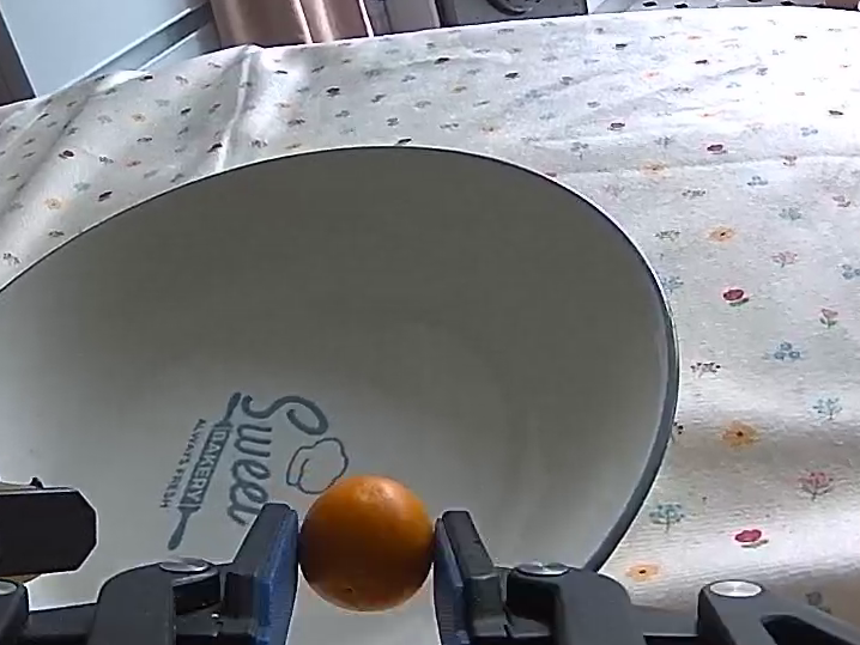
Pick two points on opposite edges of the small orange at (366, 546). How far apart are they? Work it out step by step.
Real size ~ 2.2 cm
Edge pixels: (364, 612), (369, 476)
Apparent size = sqrt((369 - 364)**2 + (612 - 476)**2) = 136 px
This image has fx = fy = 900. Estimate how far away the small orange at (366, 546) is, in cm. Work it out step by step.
Depth = focal length * real size / apparent size = 900 * 2.2 / 136 = 14.6 cm
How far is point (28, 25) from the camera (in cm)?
99.7
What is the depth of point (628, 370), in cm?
18.9
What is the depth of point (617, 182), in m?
0.31
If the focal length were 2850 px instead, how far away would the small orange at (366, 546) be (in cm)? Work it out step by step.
Depth = focal length * real size / apparent size = 2850 * 2.2 / 136 = 46.1 cm
